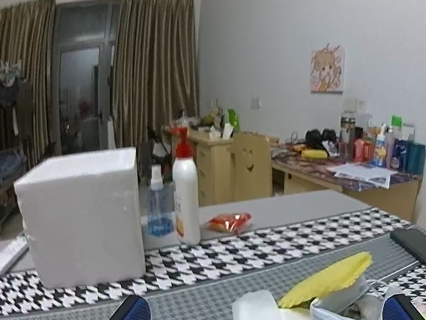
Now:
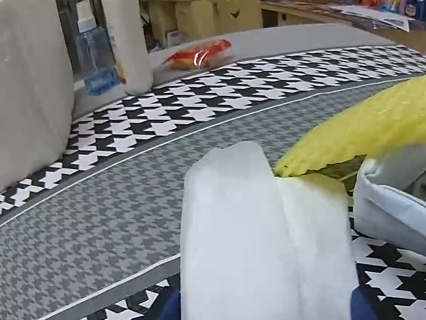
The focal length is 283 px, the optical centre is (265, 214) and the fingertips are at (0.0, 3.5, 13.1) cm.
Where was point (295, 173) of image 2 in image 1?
[287, 306]
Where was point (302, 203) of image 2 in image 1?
[290, 319]
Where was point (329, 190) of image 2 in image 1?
[302, 314]
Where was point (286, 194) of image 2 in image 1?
[283, 315]
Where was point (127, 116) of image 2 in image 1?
[186, 260]
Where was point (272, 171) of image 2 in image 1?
[276, 305]
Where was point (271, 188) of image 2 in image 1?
[276, 312]
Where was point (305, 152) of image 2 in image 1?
[292, 296]
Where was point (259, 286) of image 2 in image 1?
out of view
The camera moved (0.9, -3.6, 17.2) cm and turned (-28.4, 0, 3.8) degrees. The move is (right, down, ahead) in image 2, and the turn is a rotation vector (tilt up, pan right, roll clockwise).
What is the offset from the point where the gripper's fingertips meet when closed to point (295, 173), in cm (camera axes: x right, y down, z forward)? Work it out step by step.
In image 1: (287, 306)
Lens distortion: too large to triangulate
Depth ≈ 14.5 cm
Right of the camera = (x - centre x) * depth / focal length = (295 - 265) * 14.5 / 283 = 1.5 cm
Down from the camera = (y - centre y) * depth / focal length = (173 - 214) * 14.5 / 283 = -2.1 cm
Offset = (right, down, depth) - fingertips = (1.5, -2.1, 14.5) - (0.0, 3.5, 13.1) = (1.5, -5.6, 1.4) cm
Between the fingers? no
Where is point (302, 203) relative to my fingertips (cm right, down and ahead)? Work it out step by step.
In image 1: (290, 319)
Lens distortion: too large to triangulate
Depth ≈ 13.8 cm
Right of the camera = (x - centre x) * depth / focal length = (302 - 265) * 13.8 / 283 = 1.8 cm
Down from the camera = (y - centre y) * depth / focal length = (203 - 214) * 13.8 / 283 = -0.5 cm
Offset = (right, down, depth) - fingertips = (1.8, -0.5, 13.8) - (0.0, 3.5, 13.1) = (1.8, -4.0, 0.7) cm
Between the fingers? no
